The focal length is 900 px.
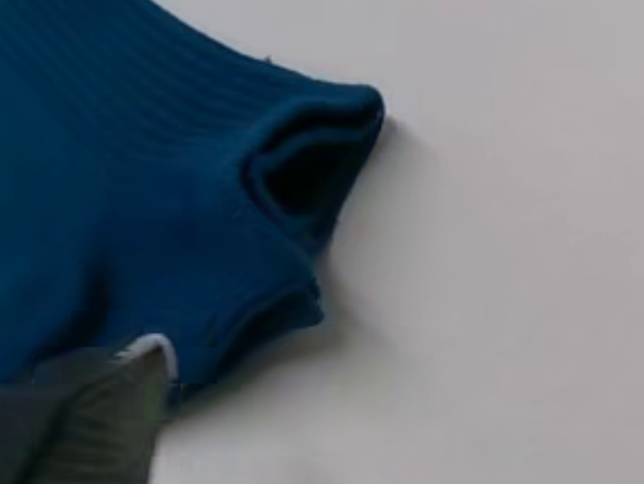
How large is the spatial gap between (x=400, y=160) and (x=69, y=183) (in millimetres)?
69

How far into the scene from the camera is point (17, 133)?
0.204m

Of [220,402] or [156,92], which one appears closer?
[220,402]

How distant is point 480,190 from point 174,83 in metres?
0.072

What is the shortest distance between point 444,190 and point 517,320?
0.033m

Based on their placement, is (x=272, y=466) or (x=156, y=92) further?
(x=156, y=92)

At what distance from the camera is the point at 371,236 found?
175 mm

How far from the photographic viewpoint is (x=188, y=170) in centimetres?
18.4

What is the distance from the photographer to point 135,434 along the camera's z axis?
9.3 cm

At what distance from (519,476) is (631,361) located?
2.8 centimetres

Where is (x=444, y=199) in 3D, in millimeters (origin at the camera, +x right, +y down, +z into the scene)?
(24, -8, 177)

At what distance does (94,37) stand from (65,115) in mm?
23

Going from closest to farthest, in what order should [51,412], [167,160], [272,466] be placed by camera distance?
[51,412], [272,466], [167,160]

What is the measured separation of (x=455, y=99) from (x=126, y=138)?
7.1 centimetres

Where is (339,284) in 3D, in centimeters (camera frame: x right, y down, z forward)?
(0.3, 0.8, 17.0)

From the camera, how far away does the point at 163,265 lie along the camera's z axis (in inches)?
6.82

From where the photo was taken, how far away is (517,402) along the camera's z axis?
0.150m

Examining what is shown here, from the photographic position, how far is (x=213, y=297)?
16.4 cm

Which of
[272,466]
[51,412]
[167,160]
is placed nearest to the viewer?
[51,412]

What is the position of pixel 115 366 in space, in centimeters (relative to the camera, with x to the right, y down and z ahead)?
(-2.0, 1.2, 8.8)

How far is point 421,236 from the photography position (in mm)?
173

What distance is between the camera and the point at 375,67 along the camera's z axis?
203mm

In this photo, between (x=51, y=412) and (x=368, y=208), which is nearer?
(x=51, y=412)
